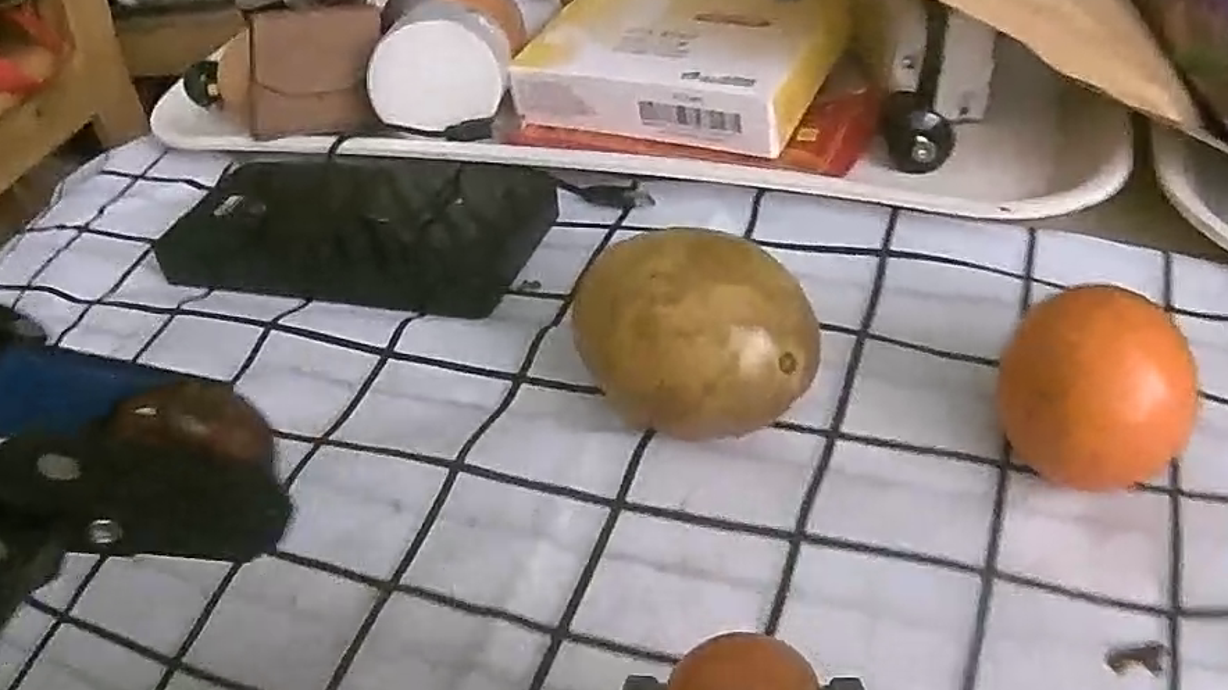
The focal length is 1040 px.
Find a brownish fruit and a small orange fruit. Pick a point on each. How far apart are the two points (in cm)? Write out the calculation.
Brownish fruit: at (689, 328), depth ~ 24.7 cm
Small orange fruit: at (1099, 371), depth ~ 23.3 cm
Gap in the image plane ~ 9.7 cm
Depth gap = 24.7 - 23.3 = 1.4 cm
Distance = sqrt(gap in the image plane**2 + depth gap**2) = sqrt(9.7**2 + 1.4**2) = 9.8 cm
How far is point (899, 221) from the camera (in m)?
0.341
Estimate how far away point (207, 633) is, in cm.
23.8
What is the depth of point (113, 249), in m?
0.361
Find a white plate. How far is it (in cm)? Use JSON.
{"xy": [1052, 152], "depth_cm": 36.4}
